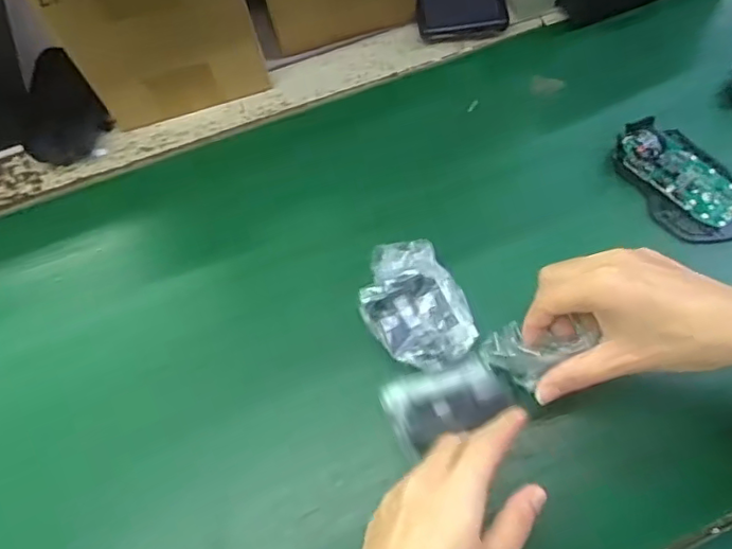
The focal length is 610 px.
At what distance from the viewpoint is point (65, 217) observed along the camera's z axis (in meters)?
0.641

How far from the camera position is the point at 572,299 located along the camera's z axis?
348 millimetres

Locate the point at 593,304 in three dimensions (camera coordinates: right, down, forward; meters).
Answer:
(0.130, 0.017, 0.340)

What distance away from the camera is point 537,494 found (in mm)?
338

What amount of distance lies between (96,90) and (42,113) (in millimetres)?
63

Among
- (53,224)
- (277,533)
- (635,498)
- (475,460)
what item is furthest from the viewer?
(53,224)

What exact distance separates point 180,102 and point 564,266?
0.330 metres

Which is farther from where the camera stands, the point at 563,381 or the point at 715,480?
the point at 715,480

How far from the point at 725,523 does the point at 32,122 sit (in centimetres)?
57.7

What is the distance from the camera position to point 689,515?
0.420 metres

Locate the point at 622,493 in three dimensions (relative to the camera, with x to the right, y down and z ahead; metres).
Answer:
(0.193, 0.164, 0.455)

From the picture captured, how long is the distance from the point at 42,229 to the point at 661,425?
597mm

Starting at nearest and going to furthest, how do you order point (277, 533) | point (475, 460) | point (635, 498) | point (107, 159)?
point (475, 460), point (277, 533), point (635, 498), point (107, 159)

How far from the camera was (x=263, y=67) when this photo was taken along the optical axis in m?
0.504

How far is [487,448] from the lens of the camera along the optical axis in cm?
33.4

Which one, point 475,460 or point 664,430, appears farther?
point 664,430

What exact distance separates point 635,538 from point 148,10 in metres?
0.512

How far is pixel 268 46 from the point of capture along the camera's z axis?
0.522 m

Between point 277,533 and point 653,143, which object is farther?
point 653,143

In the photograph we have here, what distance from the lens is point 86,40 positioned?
425 mm

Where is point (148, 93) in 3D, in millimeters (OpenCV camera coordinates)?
(-167, -141, 480)

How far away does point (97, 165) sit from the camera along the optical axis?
507mm

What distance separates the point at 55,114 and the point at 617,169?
1.482ft
